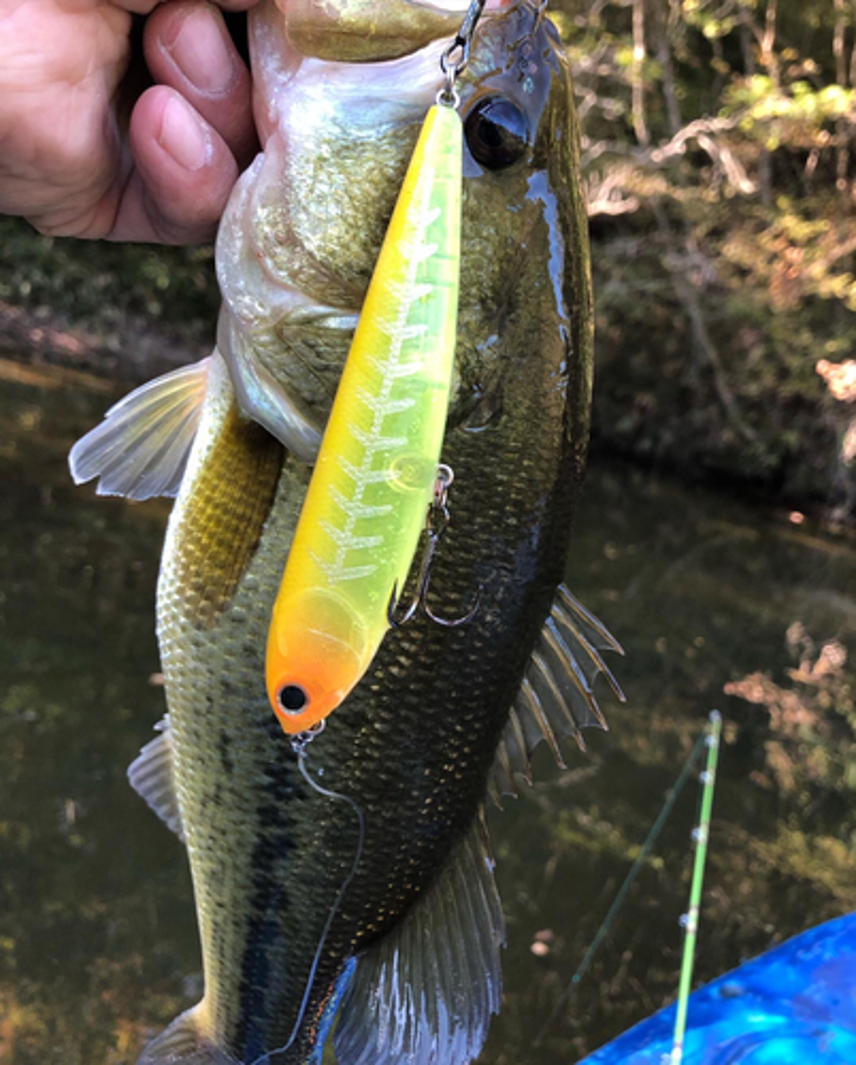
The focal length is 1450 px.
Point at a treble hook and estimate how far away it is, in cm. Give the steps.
Position in the image: (429, 563)
Edges: (424, 614), (446, 467)
Size in pixels = √((446 - 424)² + (614 - 467)²) = 149 px
True size ≈ 2.9 cm
Depth = focal length × true size / size in pixels = 1450 × 2.9 / 149 = 28.2 cm
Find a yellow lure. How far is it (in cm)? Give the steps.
Position in the image: (373, 446)
Edges: (301, 731), (454, 109)
Size in pixels = √((454 - 301)² + (731 - 109)²) = 641 px
True size ≈ 10.5 cm
Depth = focal length × true size / size in pixels = 1450 × 10.5 / 641 = 23.8 cm
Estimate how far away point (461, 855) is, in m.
0.324
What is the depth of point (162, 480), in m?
0.329
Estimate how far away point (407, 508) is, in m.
0.237
